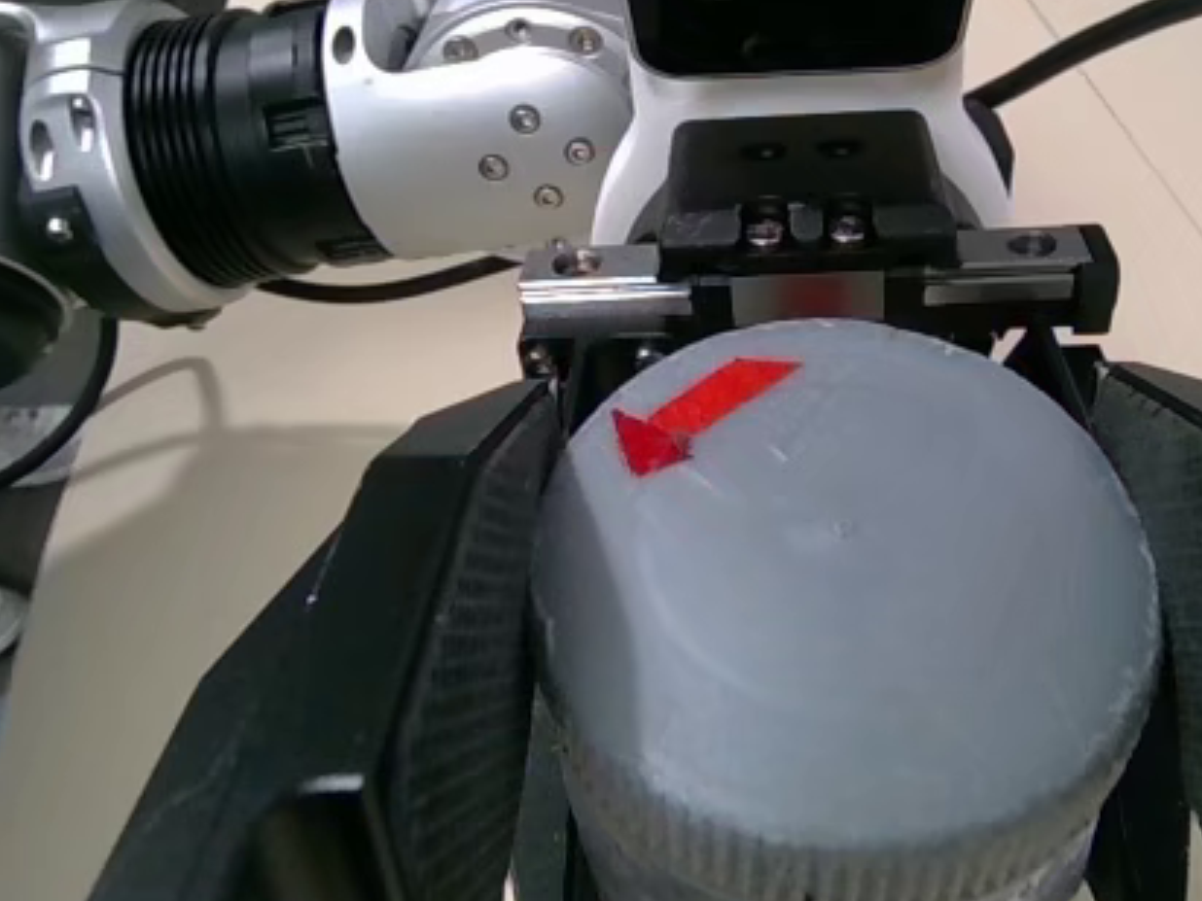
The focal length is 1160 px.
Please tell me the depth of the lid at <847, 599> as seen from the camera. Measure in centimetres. 8.0
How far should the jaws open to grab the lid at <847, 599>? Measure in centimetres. 4.4
